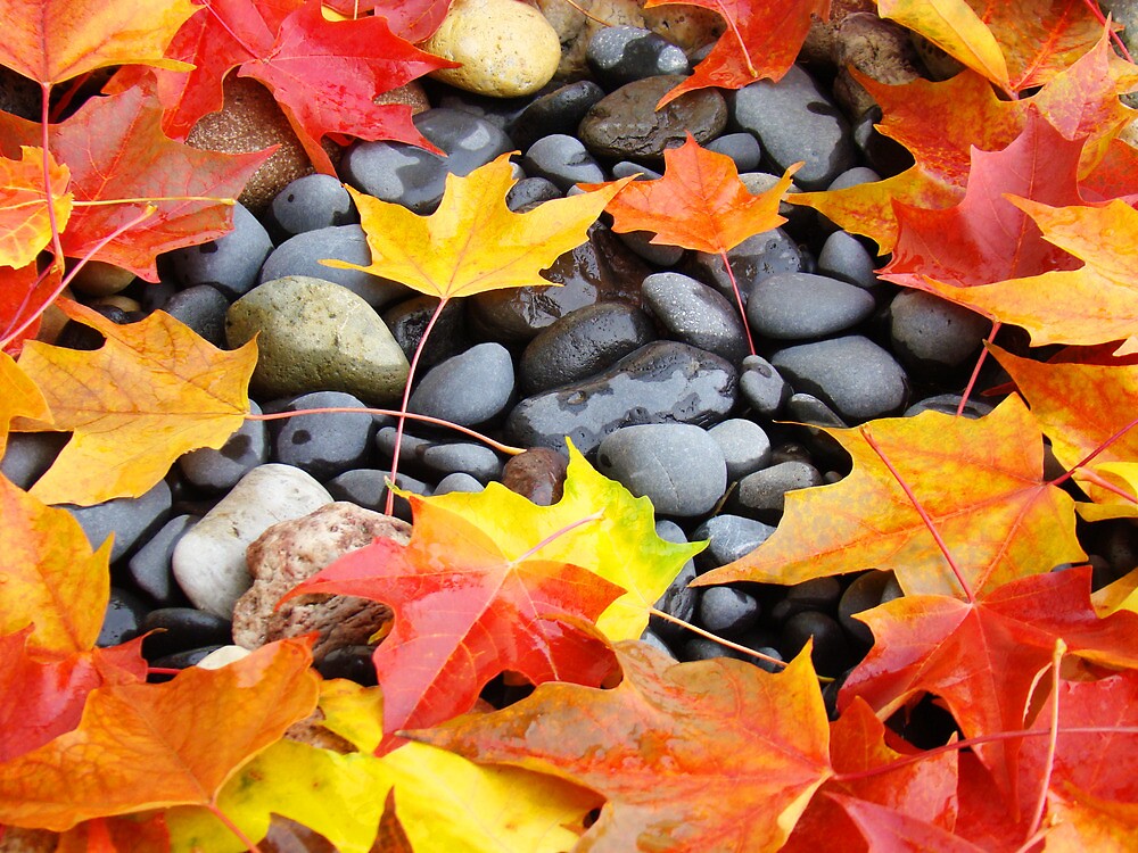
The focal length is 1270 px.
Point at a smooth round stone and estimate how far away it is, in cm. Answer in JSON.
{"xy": [629, 398], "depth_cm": 44.6}
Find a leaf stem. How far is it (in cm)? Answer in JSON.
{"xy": [923, 515], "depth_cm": 35.5}
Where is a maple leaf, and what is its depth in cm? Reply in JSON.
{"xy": [947, 488], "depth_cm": 37.5}
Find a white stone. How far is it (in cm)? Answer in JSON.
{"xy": [237, 530], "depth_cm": 40.2}
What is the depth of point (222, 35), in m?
0.467
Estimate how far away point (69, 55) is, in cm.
39.4
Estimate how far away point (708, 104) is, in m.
0.529
